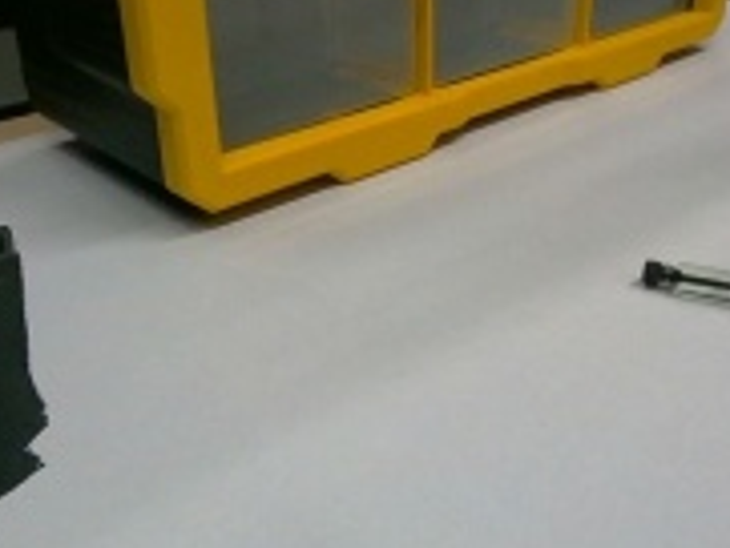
> the camera and the spot at pixel column 494, row 352 more than 0.63 m apart? (Y/N)
N
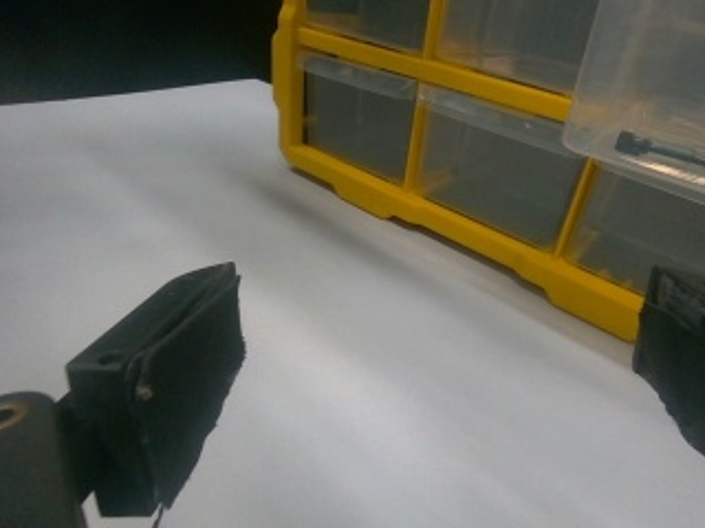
> the camera and the spot at pixel column 258, row 500 more than 0.4 m apart? (Y/N)
N
